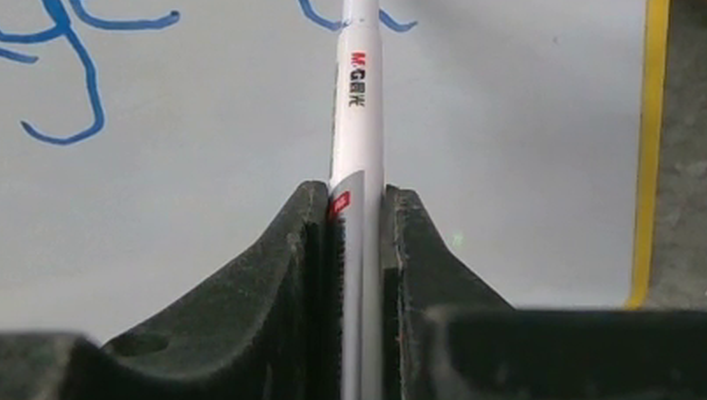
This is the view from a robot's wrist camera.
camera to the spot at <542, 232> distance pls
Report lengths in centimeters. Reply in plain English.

In this image, the depth of the spot at <542, 232> is roughly 26.5 centimeters.

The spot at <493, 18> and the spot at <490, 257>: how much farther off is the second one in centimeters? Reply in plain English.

Compared with the spot at <493, 18>, the spot at <490, 257> is farther from the lens by 6.9 centimeters.

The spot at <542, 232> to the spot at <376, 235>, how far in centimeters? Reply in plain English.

Straight-line distance, the spot at <542, 232> to the spot at <376, 235>: 14.9 centimeters.

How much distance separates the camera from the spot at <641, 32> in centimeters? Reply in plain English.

The spot at <641, 32> has a depth from the camera of 20.8 centimeters.

